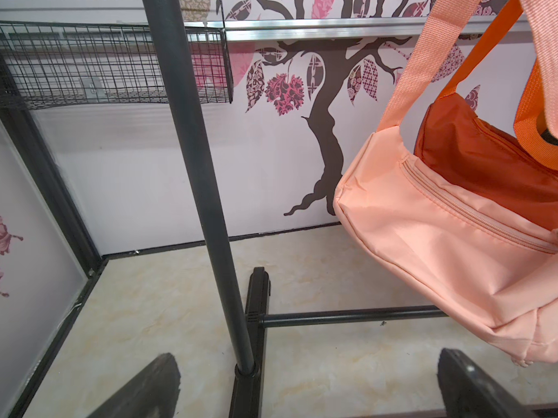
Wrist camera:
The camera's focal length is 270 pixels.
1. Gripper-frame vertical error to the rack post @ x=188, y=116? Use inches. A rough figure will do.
You'd move 2in up.
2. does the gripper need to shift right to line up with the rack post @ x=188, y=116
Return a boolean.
False
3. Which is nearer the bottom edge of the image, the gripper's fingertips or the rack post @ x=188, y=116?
The gripper's fingertips are nearer the bottom of the image than the rack post @ x=188, y=116.
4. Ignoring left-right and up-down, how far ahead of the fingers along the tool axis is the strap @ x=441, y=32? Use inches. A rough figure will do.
Still 9in.
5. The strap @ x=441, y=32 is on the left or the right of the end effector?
Right for the strap @ x=441, y=32.
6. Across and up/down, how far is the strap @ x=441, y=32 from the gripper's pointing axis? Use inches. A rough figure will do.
You'd move 5in right and 5in up.
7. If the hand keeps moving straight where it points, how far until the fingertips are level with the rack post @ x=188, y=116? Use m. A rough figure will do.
Around 0.15m to go.
